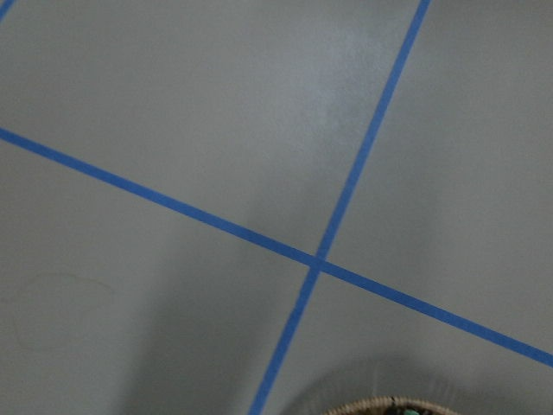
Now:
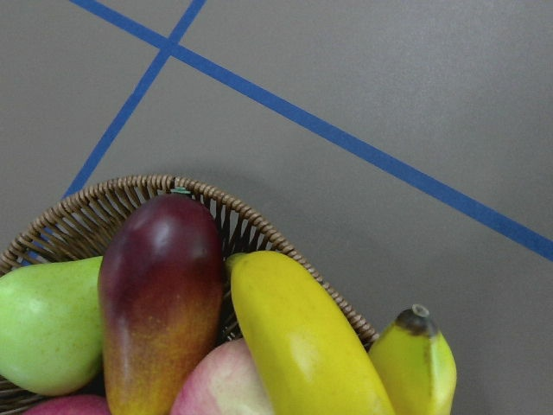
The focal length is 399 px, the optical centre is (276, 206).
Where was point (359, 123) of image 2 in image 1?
[482, 316]
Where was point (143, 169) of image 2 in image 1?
[321, 374]
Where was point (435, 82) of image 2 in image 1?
[524, 281]
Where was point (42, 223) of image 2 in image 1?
out of view
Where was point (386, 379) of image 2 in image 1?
out of view
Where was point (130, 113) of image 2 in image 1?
[296, 326]
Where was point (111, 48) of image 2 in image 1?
[265, 268]
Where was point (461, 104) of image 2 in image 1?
[544, 296]
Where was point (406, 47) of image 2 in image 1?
[500, 257]
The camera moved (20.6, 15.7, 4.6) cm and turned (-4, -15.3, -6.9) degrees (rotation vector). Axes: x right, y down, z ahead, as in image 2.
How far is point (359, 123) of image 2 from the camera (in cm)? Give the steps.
Match in image 1: (482, 316)
Lens distortion: small
Corrected for the turn = (482, 316) rotated by (4, 15.3, 6.9) degrees = (619, 340)
Disparity in x = 619 − 359 = 260 px
Pixels from centre = 619 − 276 = 343 px
Depth = (focal length × move right − pixels from centre × move ahead) / disparity = (399 × 20.6 − 343 × 4.6) / 260 = (8219.4 − 1577.8) / 260 = 6641.6 / 260 = 25.5 cm
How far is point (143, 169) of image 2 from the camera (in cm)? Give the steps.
Match in image 1: (321, 374)
Lens distortion: small
Corrected for the turn = (321, 374) rotated by (4, 15.3, 6.9) degrees = (412, 362)
Disparity in x = 412 − 143 = 269 px
Pixels from centre = 412 − 276 = 136 px
Depth = (focal length × move right − pixels from centre × move ahead) / disparity = (399 × 20.6 − 136 × 4.6) / 269 = (8219.4 − 625.6) / 269 = 7593.8 / 269 = 28.2 cm
